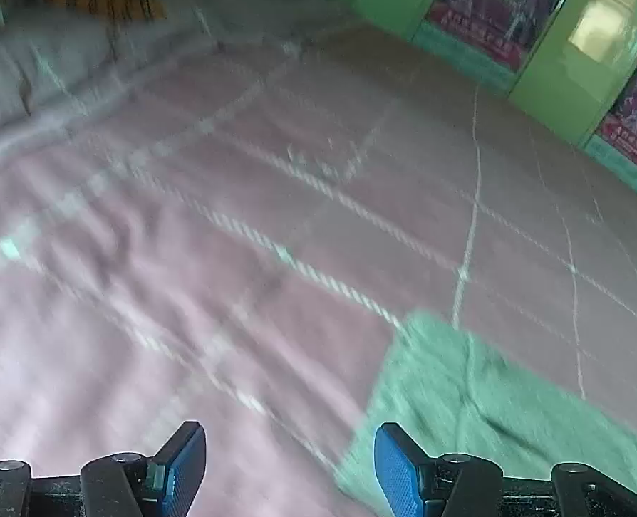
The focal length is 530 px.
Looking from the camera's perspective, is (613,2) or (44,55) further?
(613,2)

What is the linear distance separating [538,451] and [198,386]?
0.223 m

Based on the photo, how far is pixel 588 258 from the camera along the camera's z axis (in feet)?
2.354

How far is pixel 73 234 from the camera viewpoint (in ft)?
1.133

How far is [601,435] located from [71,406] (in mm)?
390

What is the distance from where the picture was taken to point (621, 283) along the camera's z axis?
0.711 m

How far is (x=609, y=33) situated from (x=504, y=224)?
1.597 metres

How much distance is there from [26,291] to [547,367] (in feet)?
1.471

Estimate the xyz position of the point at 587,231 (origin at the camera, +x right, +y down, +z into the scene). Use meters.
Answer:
(0.447, -0.052, 0.811)

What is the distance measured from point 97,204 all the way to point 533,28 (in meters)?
1.921

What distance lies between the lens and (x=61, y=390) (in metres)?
0.251

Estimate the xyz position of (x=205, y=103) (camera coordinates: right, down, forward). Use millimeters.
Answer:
(-128, -180, 590)

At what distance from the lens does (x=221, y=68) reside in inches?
26.65

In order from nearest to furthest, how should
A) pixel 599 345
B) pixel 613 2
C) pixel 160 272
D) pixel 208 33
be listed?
pixel 160 272 < pixel 599 345 < pixel 208 33 < pixel 613 2

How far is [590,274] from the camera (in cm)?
68.1

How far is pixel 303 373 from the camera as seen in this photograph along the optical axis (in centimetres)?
33.6

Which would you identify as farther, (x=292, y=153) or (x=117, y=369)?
(x=292, y=153)

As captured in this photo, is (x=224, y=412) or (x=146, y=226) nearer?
(x=224, y=412)

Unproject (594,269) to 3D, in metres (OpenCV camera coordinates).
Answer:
(0.399, 0.010, 0.701)

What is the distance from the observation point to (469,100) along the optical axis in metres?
1.157

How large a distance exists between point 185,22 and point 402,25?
1.466m

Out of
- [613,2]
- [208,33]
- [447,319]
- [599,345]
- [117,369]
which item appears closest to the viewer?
[117,369]

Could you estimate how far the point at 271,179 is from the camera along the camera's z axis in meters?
0.515
